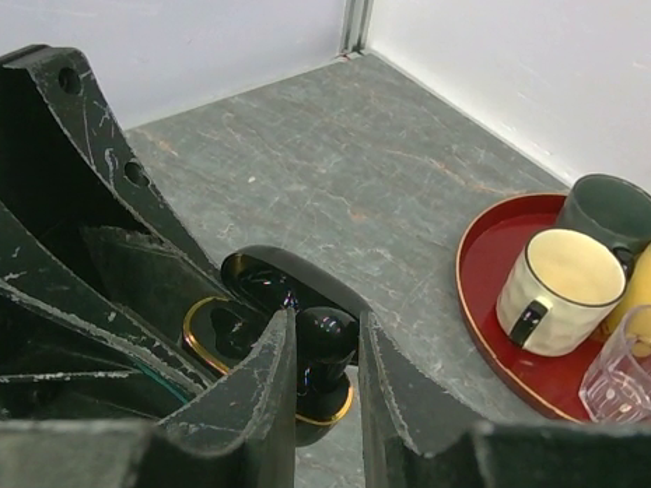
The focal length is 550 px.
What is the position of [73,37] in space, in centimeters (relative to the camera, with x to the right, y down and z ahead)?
(-28.2, -23.2, 61.8)

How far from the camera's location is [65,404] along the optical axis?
0.561 feet

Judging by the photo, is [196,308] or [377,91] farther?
[377,91]

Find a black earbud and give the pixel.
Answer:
(326, 333)

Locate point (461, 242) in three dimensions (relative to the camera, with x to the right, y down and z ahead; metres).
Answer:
(0.137, -0.001, 0.548)

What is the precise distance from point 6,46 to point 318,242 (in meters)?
0.388

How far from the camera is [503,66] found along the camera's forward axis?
72.2cm

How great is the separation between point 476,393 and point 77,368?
1.235 feet

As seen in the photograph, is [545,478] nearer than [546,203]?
Yes

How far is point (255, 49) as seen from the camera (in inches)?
31.37

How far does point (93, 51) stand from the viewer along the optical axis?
0.644 m

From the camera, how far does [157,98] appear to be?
74.0 cm

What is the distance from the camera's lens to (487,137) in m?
0.731

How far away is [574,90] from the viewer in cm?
66.0

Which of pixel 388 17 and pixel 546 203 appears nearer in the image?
pixel 546 203

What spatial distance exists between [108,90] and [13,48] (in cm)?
12.0

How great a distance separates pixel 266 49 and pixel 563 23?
0.406 meters

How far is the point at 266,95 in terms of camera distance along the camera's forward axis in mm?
733
